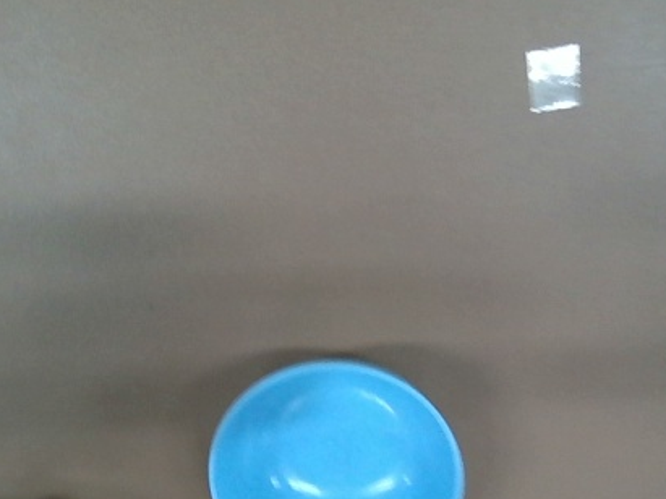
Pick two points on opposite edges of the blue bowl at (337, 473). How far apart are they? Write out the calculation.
Physical span ≈ 13.7 cm
Edges: (209, 475), (462, 475)
Span in the image = 462 − 209 = 253 px
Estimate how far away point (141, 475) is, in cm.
40.0
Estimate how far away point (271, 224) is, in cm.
34.7
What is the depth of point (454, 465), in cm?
33.5
